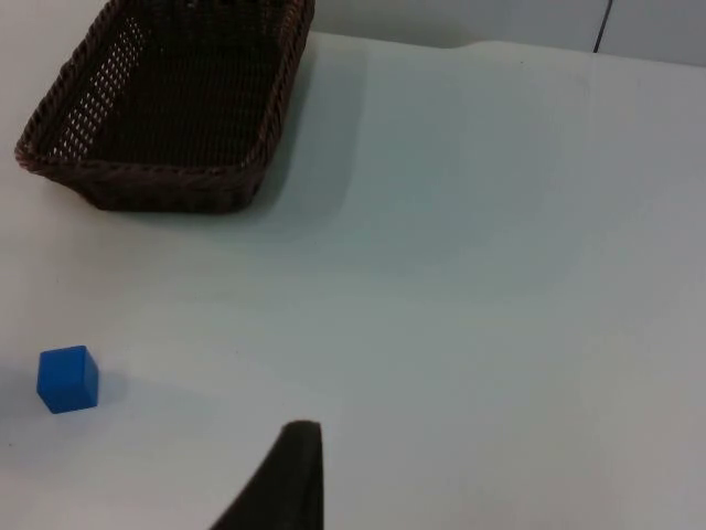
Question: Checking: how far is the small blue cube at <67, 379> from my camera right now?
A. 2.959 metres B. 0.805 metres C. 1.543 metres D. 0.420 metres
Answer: D

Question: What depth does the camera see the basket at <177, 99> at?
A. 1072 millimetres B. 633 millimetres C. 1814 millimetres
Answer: B

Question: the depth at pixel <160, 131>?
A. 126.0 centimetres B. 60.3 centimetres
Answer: B

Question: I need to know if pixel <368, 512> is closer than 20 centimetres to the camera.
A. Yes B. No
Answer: B

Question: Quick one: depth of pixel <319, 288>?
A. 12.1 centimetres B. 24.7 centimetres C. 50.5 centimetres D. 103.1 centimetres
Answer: C

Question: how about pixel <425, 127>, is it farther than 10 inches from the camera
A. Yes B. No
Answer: A

